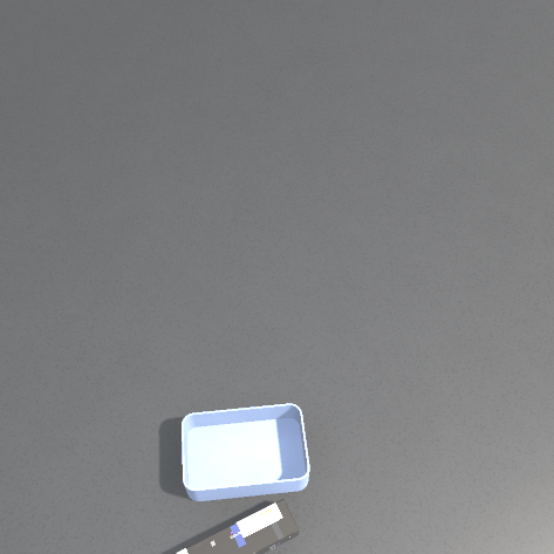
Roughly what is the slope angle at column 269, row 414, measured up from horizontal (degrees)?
89
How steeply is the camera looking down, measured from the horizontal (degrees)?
54
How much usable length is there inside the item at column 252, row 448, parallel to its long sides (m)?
0.11
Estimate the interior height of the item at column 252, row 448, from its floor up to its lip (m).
0.03
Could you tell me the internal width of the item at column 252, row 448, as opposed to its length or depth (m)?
0.07
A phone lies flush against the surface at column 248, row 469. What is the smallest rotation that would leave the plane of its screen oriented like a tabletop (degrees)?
0
